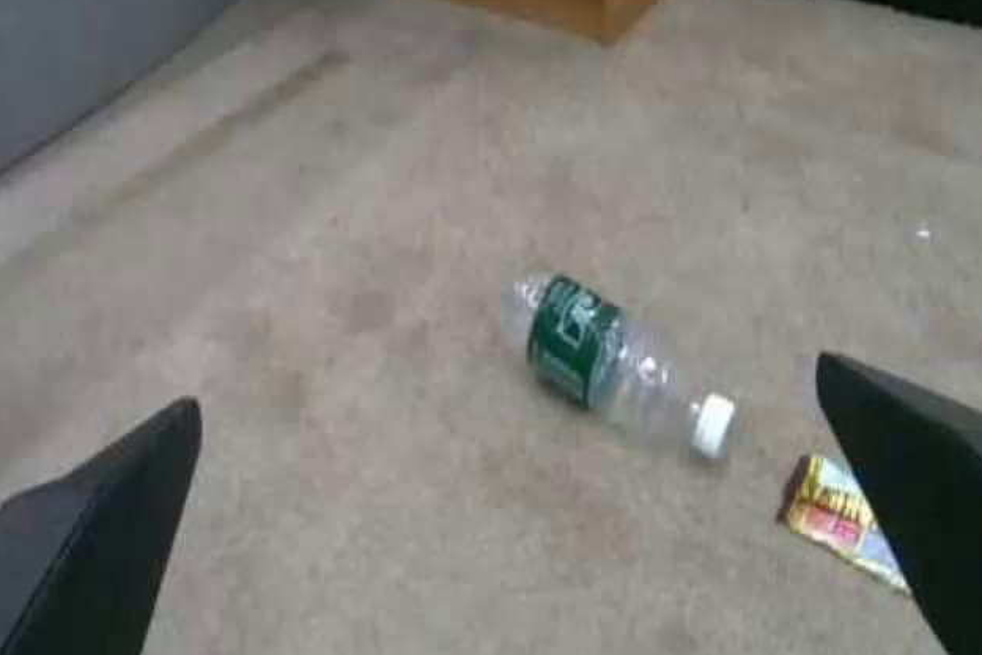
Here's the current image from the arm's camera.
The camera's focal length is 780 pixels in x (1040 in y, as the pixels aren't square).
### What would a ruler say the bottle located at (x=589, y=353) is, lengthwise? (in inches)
Approx. 7.1in.

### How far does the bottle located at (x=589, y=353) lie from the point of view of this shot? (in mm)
Approx. 555mm.

